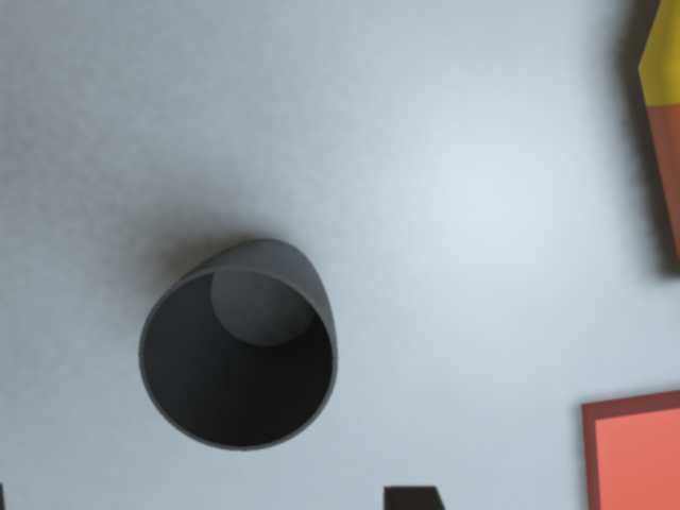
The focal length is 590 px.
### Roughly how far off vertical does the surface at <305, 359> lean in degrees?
7

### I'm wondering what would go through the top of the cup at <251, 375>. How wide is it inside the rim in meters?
0.055

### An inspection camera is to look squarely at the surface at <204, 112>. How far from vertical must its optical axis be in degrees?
0

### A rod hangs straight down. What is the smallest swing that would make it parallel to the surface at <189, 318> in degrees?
7

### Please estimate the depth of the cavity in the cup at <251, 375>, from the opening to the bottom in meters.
0.066

